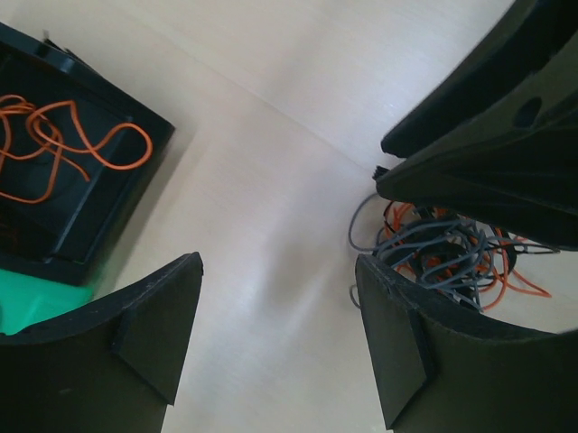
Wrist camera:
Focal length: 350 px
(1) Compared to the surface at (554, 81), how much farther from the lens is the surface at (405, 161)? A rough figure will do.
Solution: Roughly 6 centimeters.
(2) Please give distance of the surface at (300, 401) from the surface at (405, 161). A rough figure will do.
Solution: Roughly 18 centimeters.
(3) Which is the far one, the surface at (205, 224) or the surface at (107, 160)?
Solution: The surface at (205, 224).
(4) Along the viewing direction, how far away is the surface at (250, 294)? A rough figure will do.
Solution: Roughly 24 centimeters.
